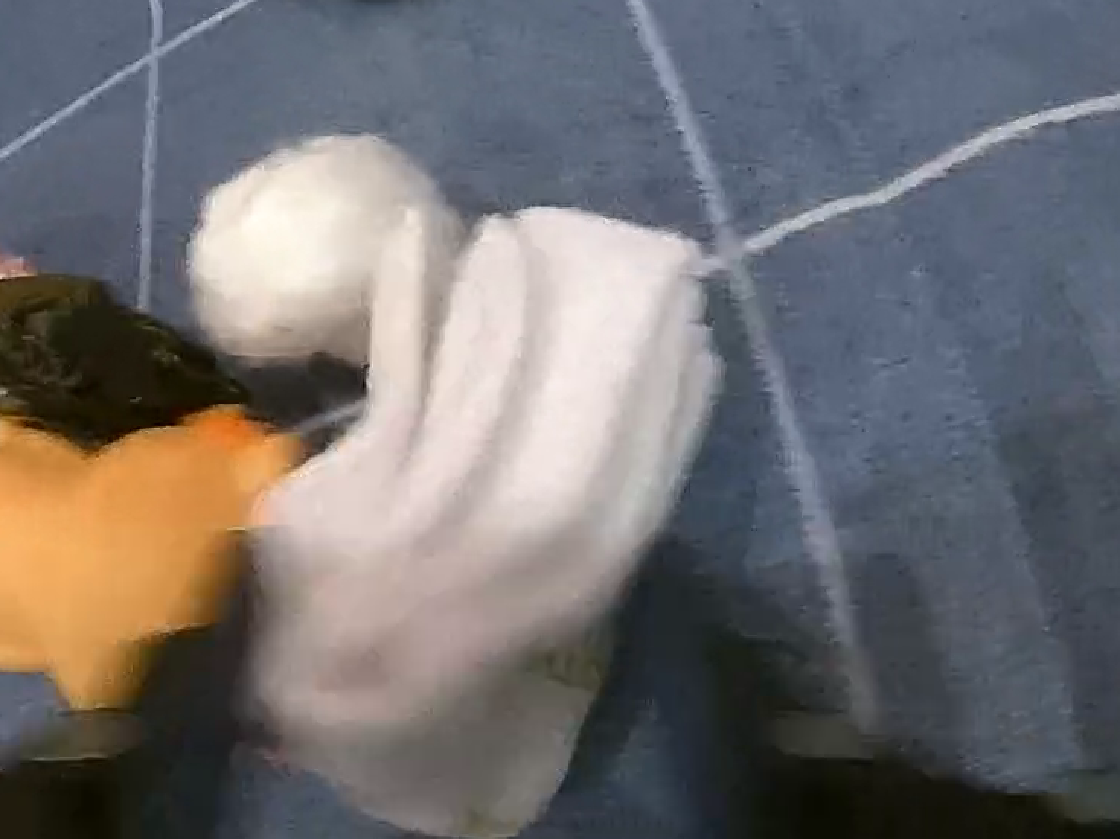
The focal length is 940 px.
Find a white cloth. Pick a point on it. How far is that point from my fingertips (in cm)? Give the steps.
Where the fingertips would meet: at (463, 577), depth ~ 12.9 cm
White cloth: at (445, 564), depth ~ 10.3 cm
Forward = object depth - fingertip depth = 10.3 - 12.9 = -2.6 cm
Right of the fingertips ~ -0.2 cm
Down from the fingertips ~ -0.9 cm
Straight-line distance = sqrt(forward**2 + right**2 + down**2) = sqrt((-2.6)**2 + (-0.2)**2 + (-0.9)**2) = 2.8 cm
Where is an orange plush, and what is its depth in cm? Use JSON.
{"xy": [64, 558], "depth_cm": 13.4}
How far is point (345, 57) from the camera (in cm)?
20.8
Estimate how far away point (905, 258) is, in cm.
13.3
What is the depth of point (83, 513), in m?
0.135
